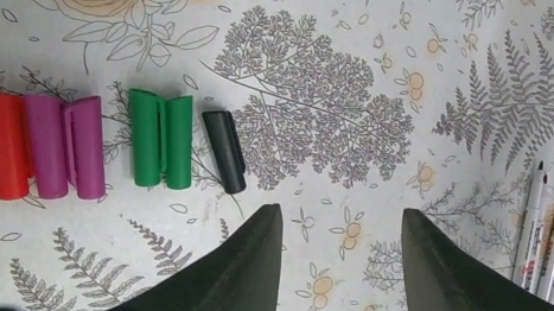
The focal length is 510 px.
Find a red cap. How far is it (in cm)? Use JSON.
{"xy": [2, 107], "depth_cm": 18.5}
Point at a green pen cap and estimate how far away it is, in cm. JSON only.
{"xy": [145, 101], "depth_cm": 21.2}
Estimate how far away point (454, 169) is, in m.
0.338
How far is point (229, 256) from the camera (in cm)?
10.2
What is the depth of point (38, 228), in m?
0.208
